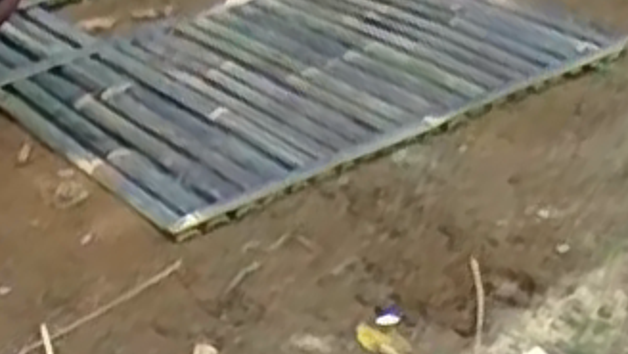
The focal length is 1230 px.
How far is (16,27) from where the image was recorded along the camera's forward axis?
2407mm

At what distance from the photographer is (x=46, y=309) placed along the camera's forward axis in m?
1.544

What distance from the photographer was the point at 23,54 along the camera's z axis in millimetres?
2332

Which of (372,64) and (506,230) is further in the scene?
(372,64)

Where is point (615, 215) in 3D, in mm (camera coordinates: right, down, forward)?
(390, 50, 1604)

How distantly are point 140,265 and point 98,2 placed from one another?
3.767ft

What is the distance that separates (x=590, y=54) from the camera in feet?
6.941

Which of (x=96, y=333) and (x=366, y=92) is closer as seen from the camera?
(x=96, y=333)

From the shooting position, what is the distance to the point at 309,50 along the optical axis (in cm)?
228.2

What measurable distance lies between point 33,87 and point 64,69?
92 mm

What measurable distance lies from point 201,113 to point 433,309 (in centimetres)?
69.6

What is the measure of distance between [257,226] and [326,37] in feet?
2.397

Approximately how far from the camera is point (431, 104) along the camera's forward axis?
197.5 centimetres

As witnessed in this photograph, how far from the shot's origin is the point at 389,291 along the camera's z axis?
1507 millimetres

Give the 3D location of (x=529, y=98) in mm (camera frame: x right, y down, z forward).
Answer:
(339, -123, 1956)

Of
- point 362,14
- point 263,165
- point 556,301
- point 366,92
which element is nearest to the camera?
point 556,301

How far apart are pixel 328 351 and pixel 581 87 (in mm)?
798

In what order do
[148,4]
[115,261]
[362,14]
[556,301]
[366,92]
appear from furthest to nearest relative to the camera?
[148,4], [362,14], [366,92], [115,261], [556,301]

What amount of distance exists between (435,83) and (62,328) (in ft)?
2.667

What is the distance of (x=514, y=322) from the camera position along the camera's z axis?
56.85 inches

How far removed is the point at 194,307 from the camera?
153.9cm

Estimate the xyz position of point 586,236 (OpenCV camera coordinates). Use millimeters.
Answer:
(350, 77, 1589)

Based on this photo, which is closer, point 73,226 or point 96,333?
point 96,333
